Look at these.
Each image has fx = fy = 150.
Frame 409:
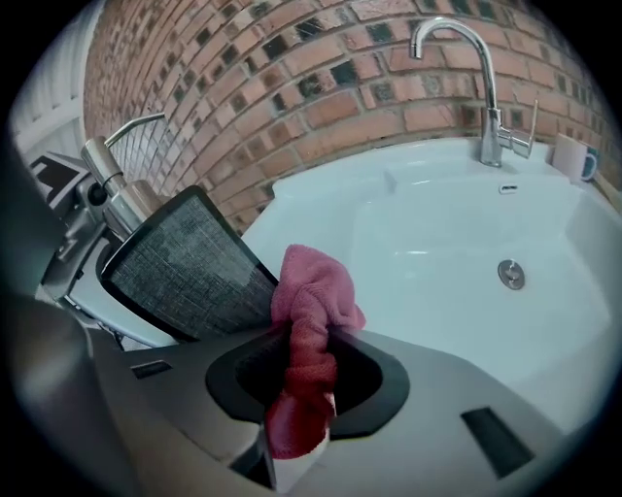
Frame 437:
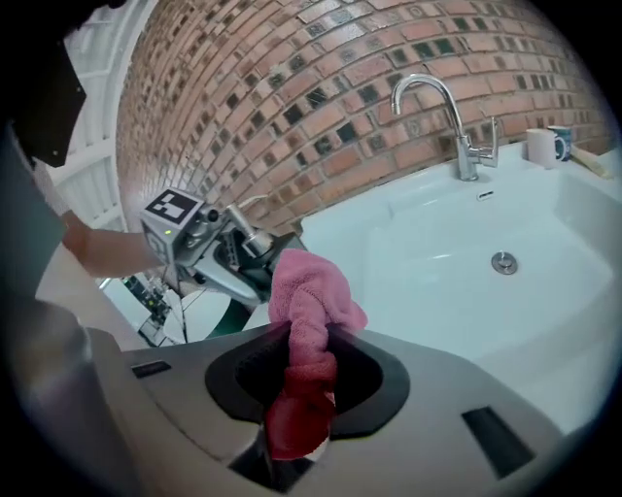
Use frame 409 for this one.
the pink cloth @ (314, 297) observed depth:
84 millimeters
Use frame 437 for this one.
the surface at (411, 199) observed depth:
322 millimeters
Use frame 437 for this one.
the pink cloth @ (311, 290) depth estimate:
86 millimeters
